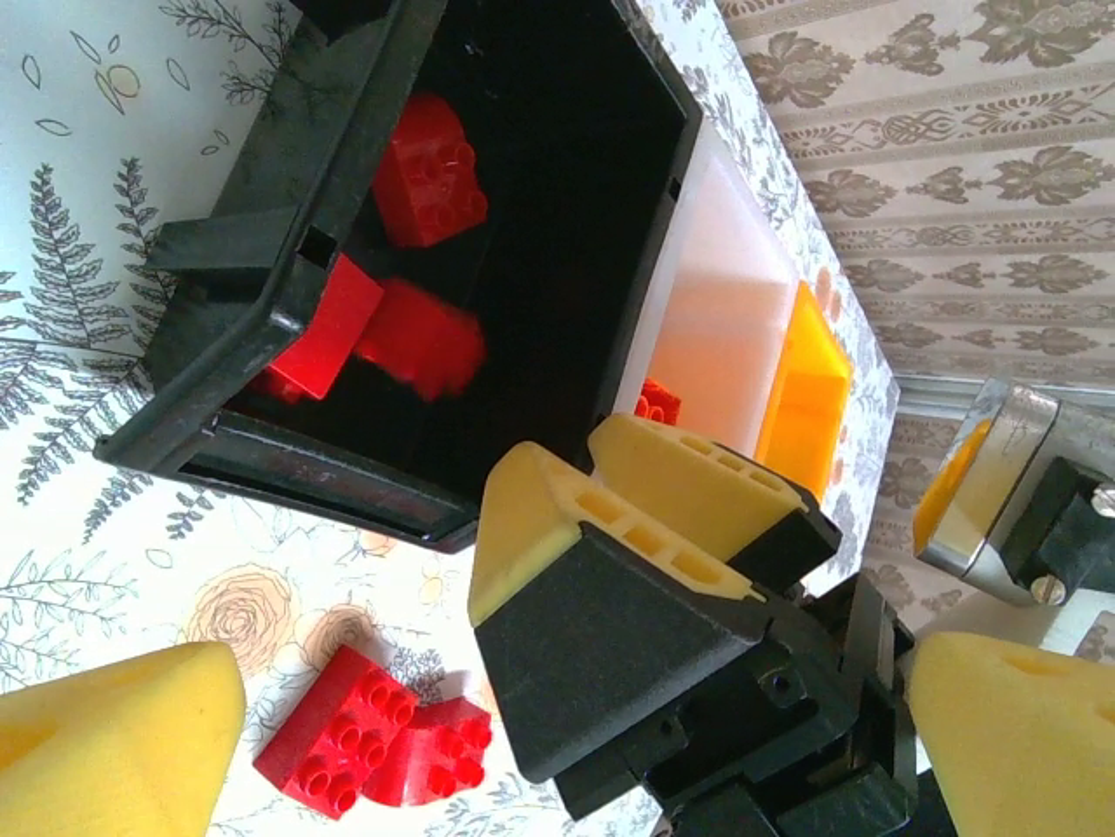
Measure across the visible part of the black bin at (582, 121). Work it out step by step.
True size ≈ 13.0 cm
Opposite edges: (224, 190), (639, 310)
Apparent size = √((639 - 224)² + (310 - 190)²) = 432 px
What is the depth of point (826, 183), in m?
0.539
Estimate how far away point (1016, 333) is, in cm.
68.4
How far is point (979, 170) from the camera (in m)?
0.473
